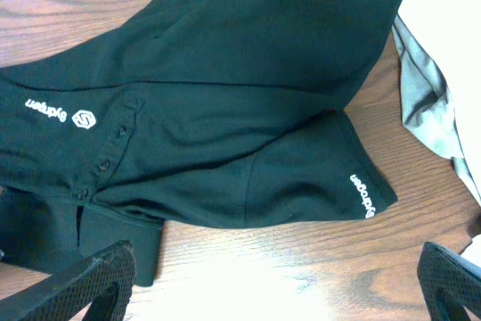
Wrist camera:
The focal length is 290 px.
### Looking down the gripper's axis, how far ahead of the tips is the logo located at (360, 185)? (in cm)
19.9 cm.

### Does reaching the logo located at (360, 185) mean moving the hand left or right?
Right.

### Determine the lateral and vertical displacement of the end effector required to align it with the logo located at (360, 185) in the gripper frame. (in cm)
9.0 cm to the right, 8.4 cm down.

